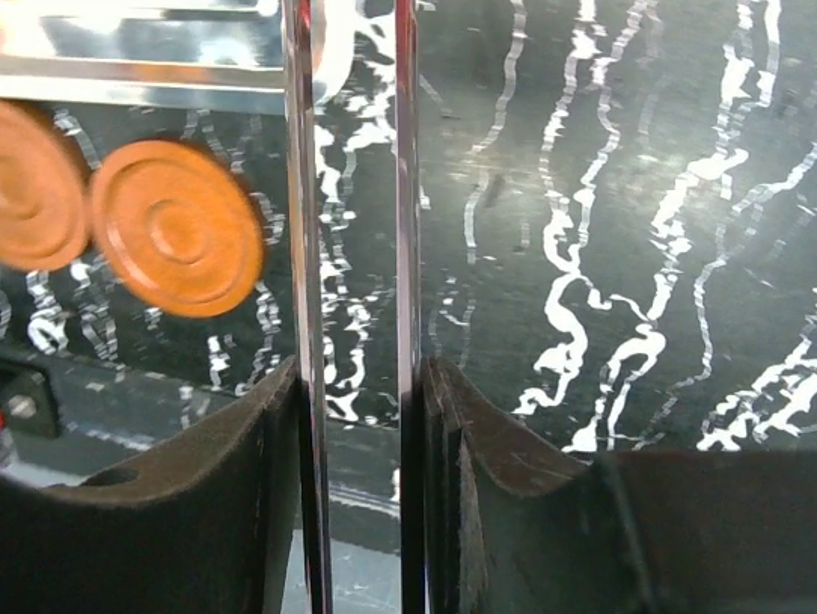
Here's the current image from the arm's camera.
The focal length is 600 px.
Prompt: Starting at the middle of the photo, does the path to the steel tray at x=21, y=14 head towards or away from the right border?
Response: Away from.

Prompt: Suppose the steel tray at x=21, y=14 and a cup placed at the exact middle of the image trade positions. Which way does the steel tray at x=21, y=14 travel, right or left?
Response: Right.

